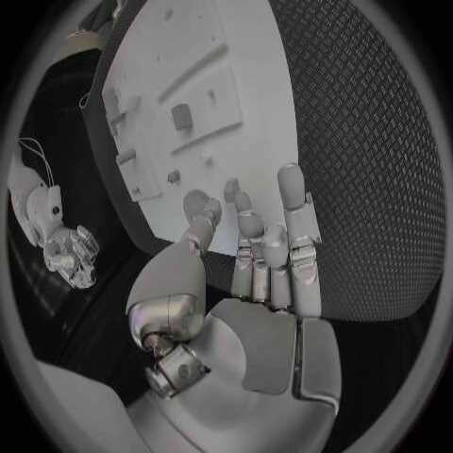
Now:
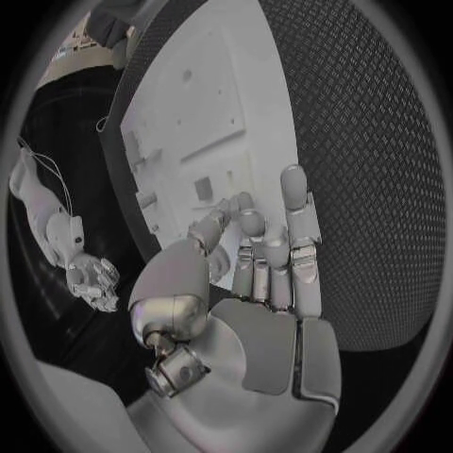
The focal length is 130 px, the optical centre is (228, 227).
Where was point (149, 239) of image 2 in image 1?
[132, 207]
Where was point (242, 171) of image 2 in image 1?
[224, 88]
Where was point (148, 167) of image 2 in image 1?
[127, 122]
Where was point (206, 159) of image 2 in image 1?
[186, 90]
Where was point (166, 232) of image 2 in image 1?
[147, 193]
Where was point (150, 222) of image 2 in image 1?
[131, 186]
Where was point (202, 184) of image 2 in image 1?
[179, 109]
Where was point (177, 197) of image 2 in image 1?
[156, 145]
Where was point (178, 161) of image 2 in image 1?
[157, 102]
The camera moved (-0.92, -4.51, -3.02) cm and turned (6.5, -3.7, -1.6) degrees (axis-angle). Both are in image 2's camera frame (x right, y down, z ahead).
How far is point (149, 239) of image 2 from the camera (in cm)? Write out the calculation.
Same point in image 1: (132, 207)
Lens distortion: too large to triangulate
Estimated depth ≈ 41.3 cm
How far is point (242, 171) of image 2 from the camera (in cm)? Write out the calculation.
Same point in image 1: (224, 88)
Lens distortion: too large to triangulate
Estimated depth ≈ 13.9 cm
